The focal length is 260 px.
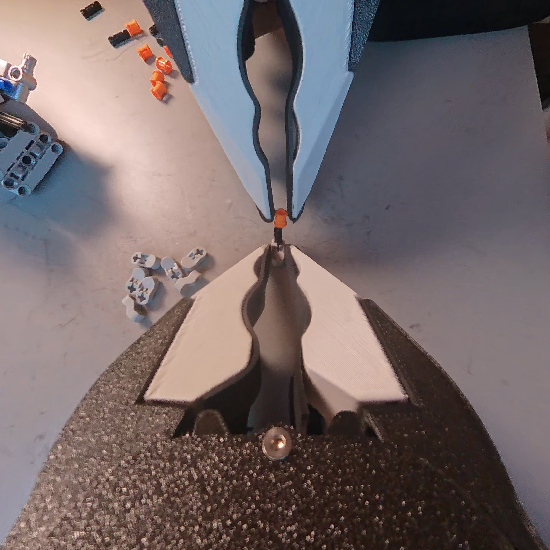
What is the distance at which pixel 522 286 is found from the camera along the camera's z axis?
0.145 m

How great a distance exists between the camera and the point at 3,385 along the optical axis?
144mm

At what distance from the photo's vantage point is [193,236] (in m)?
0.160

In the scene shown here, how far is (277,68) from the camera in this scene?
186 mm

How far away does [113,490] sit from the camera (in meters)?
0.046

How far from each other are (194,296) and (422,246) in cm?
13.2

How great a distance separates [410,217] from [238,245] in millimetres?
106

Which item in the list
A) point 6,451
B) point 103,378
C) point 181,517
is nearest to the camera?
point 181,517

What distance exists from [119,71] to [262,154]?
0.512 ft

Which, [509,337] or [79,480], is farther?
[509,337]

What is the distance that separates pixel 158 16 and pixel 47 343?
0.163 m

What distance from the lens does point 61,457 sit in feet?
0.178

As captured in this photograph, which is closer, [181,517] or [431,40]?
[181,517]

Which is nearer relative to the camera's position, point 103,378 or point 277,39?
point 103,378

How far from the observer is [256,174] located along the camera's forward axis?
0.120 m

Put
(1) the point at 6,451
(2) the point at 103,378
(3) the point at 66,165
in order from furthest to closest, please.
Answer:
(3) the point at 66,165 → (1) the point at 6,451 → (2) the point at 103,378

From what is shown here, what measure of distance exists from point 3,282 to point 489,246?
285 mm

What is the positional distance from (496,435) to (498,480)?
0.368ft

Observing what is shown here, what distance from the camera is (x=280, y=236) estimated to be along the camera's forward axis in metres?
0.148

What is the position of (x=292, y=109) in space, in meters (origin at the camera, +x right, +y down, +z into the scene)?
(0.007, -0.068, 0.108)

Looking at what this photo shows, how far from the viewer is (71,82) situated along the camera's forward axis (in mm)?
189

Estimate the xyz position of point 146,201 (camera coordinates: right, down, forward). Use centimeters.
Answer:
(-8.0, -4.6, 16.6)

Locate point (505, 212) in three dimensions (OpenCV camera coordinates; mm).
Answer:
(140, -38, 155)
